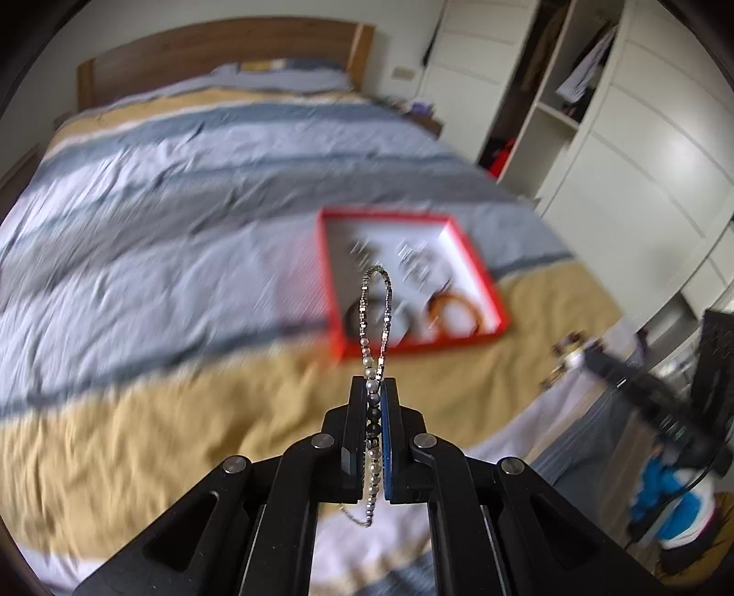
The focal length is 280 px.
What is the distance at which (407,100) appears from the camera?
1622mm

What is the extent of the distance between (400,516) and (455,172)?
29.73 inches

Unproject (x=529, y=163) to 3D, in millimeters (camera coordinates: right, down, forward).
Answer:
(954, -907, 1362)

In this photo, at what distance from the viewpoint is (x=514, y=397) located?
0.291 m

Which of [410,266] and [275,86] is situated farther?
[275,86]

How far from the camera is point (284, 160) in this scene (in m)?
0.533

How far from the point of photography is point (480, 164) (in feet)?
4.863

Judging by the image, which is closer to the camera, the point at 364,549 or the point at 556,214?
the point at 364,549

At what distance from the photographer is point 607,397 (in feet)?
0.914

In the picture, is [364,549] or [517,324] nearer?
[364,549]

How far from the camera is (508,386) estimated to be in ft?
0.979

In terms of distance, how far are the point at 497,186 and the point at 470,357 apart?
0.602 meters

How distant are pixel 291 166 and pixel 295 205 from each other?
16.3cm

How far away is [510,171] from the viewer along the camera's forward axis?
1.373m

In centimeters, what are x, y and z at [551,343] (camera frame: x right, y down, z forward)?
(26.3, 4.6, 35.5)

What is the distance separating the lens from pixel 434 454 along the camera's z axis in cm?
6.9

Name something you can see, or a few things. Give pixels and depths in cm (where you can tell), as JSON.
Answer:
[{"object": "bedspread", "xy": [151, 256], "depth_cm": 29.7}, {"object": "beaded chain", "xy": [376, 316]}]

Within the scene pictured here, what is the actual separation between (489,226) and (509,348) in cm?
28.6
